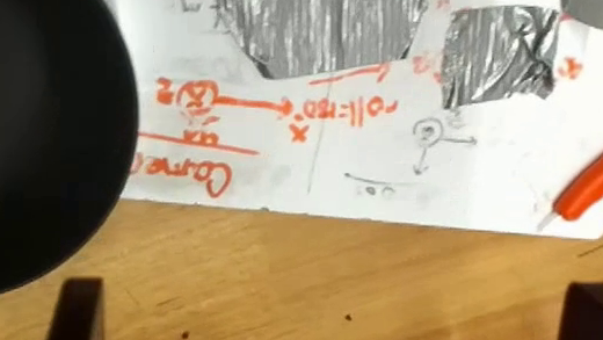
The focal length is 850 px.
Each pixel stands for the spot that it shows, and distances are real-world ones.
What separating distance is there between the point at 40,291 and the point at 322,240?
0.15 metres

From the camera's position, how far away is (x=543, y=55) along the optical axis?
0.45 metres

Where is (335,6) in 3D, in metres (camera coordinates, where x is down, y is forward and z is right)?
(-0.077, 0.411, 0.015)

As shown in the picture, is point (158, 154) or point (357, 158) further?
point (357, 158)

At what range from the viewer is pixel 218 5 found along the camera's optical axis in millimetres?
396

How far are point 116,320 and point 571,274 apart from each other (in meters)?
0.26

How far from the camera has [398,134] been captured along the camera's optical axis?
1.461ft

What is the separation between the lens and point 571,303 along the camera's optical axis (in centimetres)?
16.6

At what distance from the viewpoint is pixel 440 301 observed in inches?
19.71

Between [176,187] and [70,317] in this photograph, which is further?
[176,187]

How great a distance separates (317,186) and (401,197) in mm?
47

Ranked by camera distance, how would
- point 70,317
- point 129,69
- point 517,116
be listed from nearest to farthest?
point 70,317
point 129,69
point 517,116

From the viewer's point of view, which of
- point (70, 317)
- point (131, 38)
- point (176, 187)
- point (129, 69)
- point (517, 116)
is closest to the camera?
point (70, 317)

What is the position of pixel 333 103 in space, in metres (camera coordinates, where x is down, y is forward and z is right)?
(-0.033, 0.430, 0.015)

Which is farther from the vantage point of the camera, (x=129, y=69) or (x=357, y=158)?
(x=357, y=158)

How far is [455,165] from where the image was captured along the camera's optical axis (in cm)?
46.1

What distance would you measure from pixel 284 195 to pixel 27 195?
0.430 ft

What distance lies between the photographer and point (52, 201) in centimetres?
38.0

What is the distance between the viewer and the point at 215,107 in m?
0.41

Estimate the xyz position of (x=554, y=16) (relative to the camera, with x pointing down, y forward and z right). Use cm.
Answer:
(-7.5, 44.3, 12.2)

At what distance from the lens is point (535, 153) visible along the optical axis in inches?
18.54

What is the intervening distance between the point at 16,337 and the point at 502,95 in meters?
0.28

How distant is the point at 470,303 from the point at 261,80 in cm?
19.0
